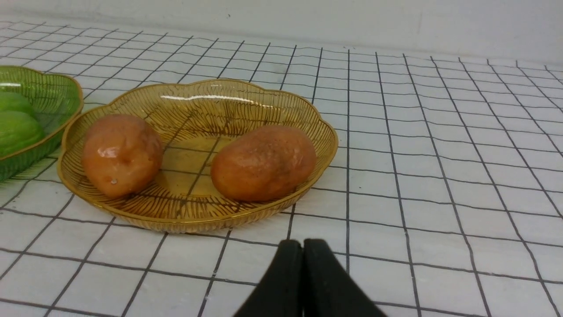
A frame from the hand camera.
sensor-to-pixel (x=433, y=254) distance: 32.2 cm
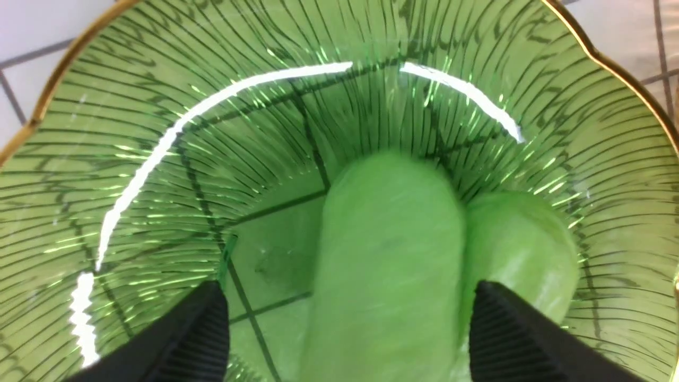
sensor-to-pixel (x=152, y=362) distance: 7.9 cm
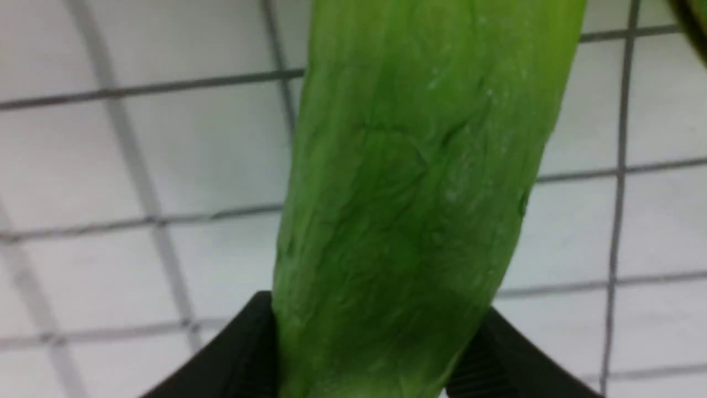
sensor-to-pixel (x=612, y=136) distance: 13.6 cm
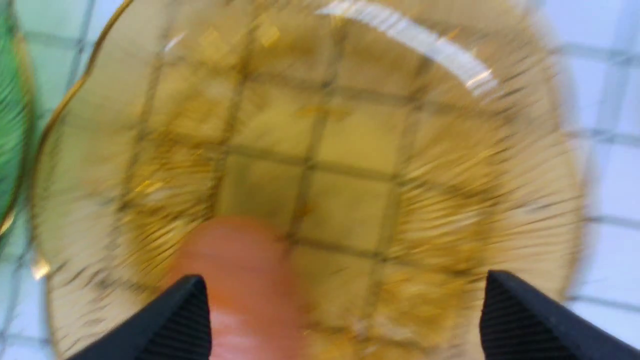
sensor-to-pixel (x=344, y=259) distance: 24.0 cm
